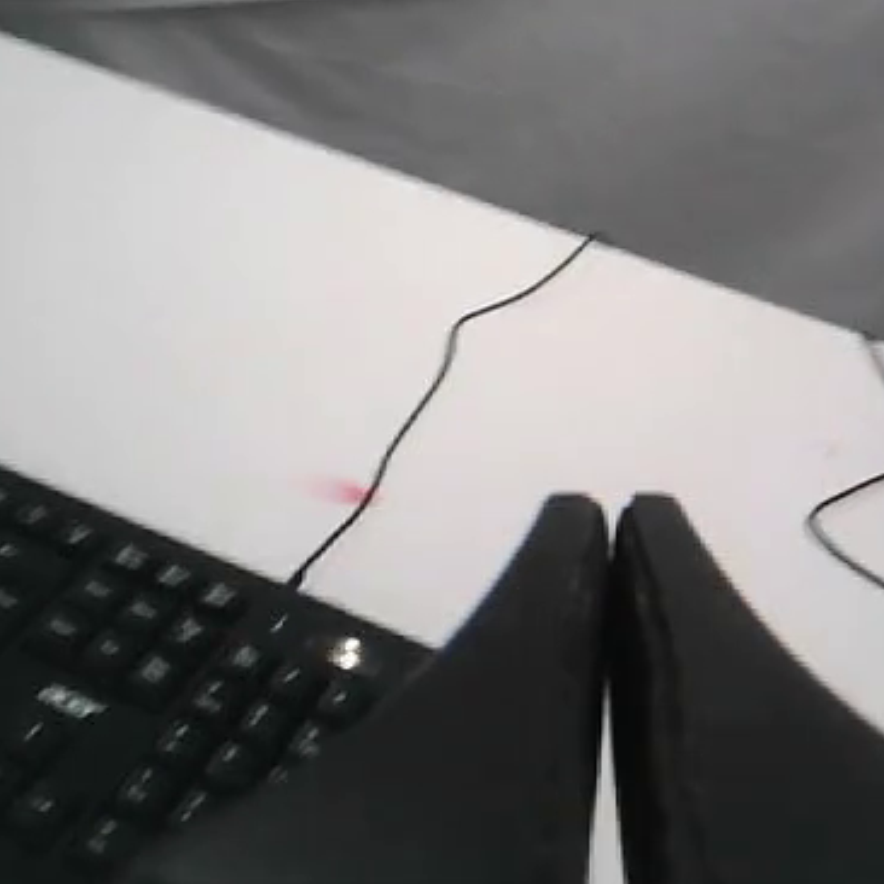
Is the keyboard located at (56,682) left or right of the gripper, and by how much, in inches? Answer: Left 7.1 in.
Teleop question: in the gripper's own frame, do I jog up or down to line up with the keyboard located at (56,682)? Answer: Down.
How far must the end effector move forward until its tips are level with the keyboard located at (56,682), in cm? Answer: ~23.8 cm.
